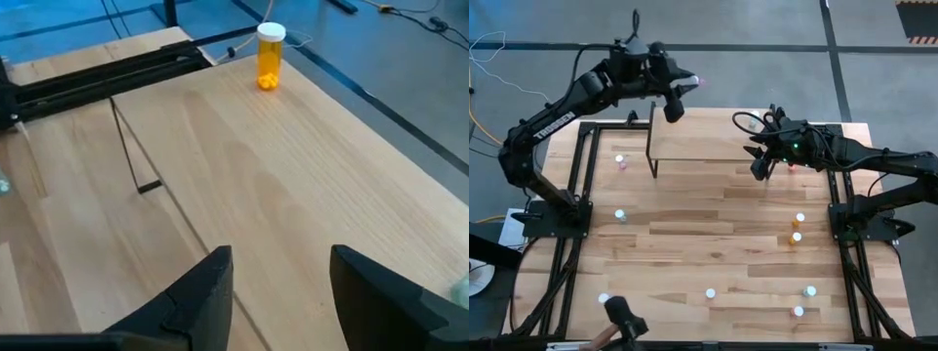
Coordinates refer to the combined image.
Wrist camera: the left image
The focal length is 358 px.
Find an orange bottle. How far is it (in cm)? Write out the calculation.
Position in the image: (271, 55)
Edge pixels: (271, 22), (271, 89)
Size in the image = 89 − 22 = 67 px
Actual size ≈ 6.4 cm
Distance = focal length × actual size ÷ size in the image = 358 × 6.4 ÷ 67 = 34.2 cm
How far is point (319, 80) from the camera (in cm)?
216.5
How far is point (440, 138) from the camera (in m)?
1.868
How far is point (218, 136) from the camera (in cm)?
32.2
